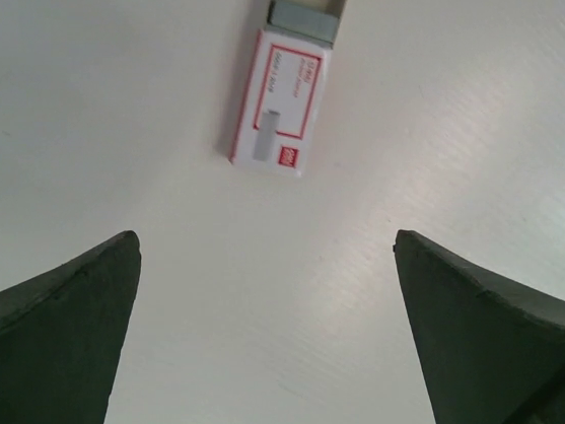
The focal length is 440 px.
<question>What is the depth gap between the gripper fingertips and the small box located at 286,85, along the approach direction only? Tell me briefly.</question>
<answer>Approximately 10.0 cm.</answer>
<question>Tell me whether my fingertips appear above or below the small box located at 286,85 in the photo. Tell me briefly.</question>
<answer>The fingertips appear below the small box located at 286,85 in the photo.</answer>
